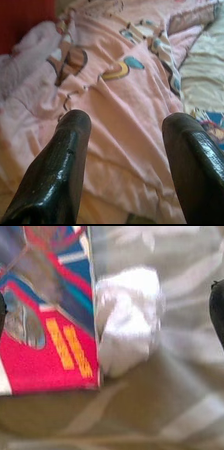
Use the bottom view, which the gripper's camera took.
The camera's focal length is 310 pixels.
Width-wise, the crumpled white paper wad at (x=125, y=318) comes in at 32mm.
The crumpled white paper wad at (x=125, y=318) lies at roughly 157mm from the camera.
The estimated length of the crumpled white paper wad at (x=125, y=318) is 52mm.
